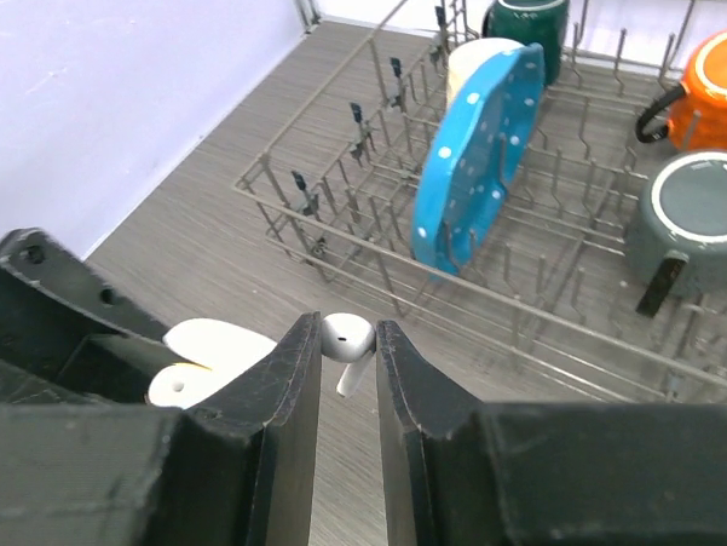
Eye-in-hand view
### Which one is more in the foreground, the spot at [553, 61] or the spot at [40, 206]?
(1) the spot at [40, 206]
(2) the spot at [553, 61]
2

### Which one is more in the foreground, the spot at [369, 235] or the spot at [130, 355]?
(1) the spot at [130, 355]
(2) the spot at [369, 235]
1

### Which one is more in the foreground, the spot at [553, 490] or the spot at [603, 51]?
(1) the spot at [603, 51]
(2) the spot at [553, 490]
2

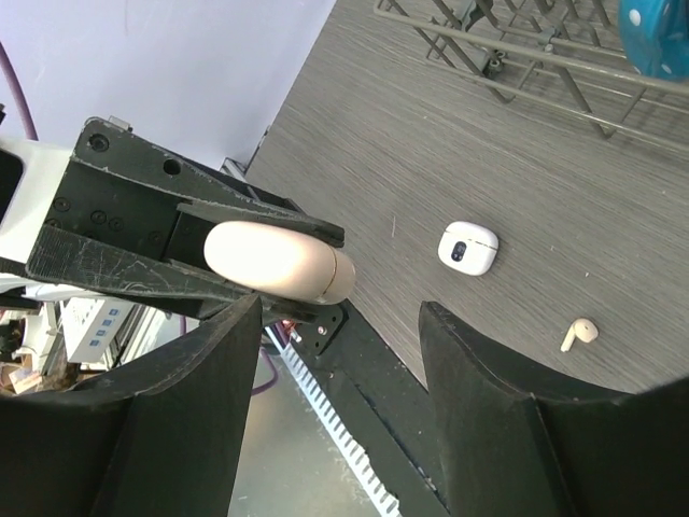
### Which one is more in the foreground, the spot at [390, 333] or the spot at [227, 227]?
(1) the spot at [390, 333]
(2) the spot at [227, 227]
2

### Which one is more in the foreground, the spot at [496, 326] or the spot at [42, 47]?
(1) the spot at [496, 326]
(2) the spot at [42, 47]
1

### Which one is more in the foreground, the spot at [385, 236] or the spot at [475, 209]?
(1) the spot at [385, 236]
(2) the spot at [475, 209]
2

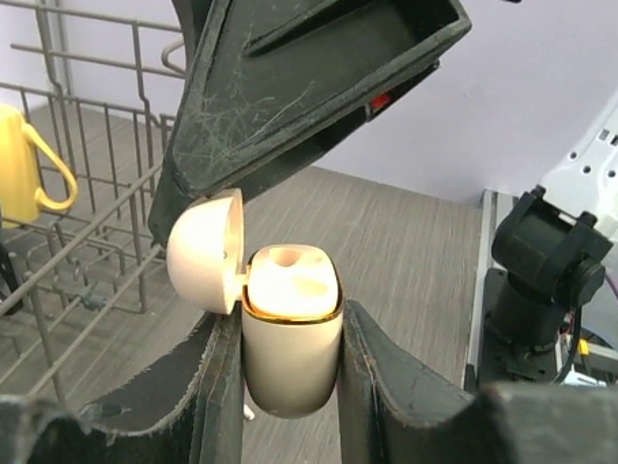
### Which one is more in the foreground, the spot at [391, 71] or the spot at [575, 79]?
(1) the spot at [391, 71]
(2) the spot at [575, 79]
1

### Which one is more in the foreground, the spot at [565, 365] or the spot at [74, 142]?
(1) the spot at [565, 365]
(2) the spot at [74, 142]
1

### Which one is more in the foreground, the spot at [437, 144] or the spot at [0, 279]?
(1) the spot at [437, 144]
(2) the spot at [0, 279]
2

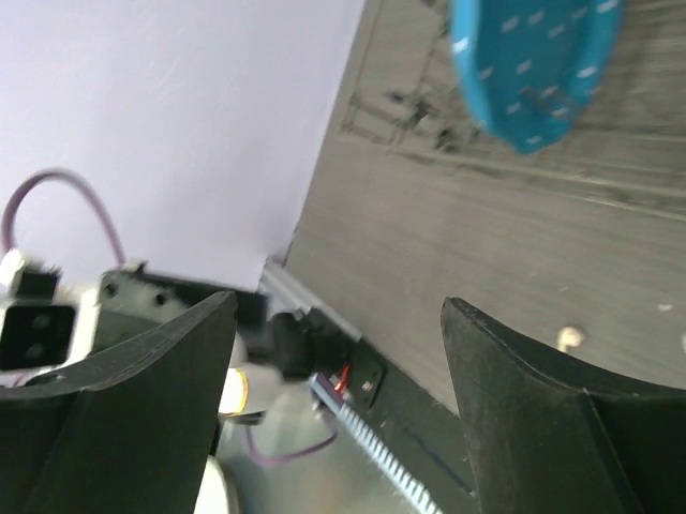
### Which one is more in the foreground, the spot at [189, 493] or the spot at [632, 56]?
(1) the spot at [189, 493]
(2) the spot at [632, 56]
1

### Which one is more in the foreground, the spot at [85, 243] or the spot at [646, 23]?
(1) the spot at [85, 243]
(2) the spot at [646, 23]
2

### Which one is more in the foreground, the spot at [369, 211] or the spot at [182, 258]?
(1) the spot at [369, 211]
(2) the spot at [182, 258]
1

